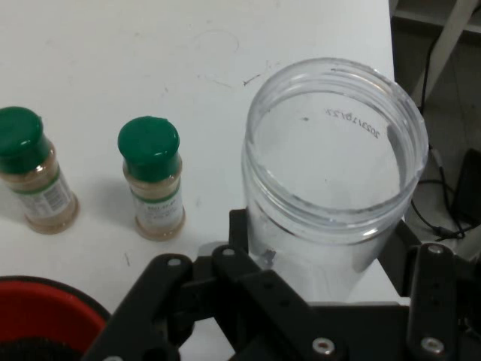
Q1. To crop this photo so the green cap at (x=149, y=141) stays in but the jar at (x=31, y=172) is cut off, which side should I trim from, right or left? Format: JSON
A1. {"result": "left"}

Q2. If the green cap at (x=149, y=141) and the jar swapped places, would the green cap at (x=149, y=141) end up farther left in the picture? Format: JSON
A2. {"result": "yes"}

